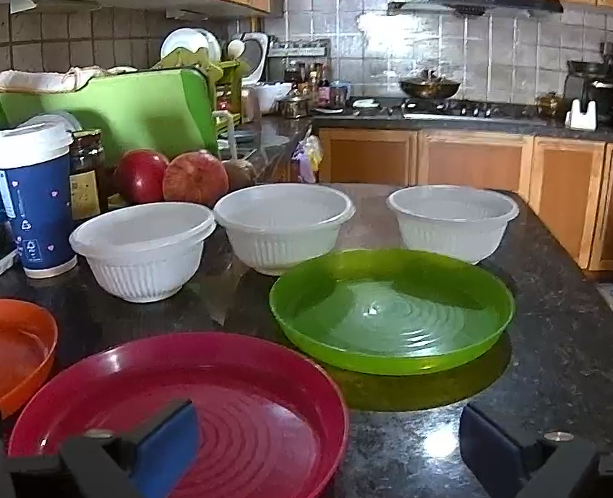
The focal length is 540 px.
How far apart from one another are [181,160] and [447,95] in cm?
246.8

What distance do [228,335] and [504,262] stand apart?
1.016 ft

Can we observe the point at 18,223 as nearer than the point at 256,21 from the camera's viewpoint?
Yes

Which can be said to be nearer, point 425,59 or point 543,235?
point 543,235

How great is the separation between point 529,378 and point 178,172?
1.501ft

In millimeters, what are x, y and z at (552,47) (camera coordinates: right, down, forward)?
(1490, -1264, 2905)

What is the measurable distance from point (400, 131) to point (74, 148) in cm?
228.5

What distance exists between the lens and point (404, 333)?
39.5cm

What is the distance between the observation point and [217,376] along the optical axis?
33.7 centimetres

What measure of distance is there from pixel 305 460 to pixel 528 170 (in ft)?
8.810

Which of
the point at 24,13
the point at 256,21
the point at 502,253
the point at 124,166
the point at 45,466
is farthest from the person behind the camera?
the point at 256,21

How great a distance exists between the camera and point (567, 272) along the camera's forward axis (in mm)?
498

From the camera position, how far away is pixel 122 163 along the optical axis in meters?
0.664

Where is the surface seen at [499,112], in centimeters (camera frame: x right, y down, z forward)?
(105.4, -76.7, 278.2)

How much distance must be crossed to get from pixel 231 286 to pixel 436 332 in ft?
0.631

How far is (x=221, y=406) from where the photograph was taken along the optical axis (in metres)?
0.309

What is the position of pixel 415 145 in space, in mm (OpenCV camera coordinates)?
(549, -530, 2674)

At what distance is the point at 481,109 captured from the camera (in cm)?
282.2

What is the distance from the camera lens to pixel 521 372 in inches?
13.46

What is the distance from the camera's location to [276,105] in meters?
2.723

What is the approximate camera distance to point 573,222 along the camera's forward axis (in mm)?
2694

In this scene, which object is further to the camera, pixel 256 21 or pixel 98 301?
pixel 256 21

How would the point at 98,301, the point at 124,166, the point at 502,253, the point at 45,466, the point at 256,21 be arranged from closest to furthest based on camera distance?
the point at 45,466
the point at 98,301
the point at 502,253
the point at 124,166
the point at 256,21
